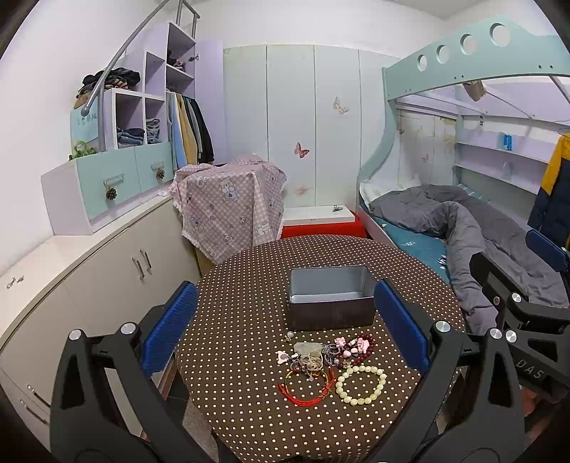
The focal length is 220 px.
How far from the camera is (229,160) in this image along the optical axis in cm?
176.8

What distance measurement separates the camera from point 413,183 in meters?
1.81

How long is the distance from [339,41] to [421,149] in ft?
4.03

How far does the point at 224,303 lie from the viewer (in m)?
0.40

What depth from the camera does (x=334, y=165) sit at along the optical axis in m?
1.79

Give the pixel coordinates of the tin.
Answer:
(331, 299)

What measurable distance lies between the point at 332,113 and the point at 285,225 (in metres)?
0.99

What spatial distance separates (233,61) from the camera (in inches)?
57.05

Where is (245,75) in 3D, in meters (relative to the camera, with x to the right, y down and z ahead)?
(-0.325, -1.180, 1.503)

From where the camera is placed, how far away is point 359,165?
178.5 cm

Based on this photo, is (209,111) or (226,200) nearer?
(226,200)

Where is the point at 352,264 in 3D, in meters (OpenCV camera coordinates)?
(0.161, 0.107, 0.506)

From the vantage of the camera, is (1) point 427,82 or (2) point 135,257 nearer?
(2) point 135,257

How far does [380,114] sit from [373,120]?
86 millimetres

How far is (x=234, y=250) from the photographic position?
1.21m

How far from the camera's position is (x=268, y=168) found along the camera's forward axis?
4.812 feet

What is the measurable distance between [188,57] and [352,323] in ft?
6.67

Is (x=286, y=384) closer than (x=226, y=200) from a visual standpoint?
Yes
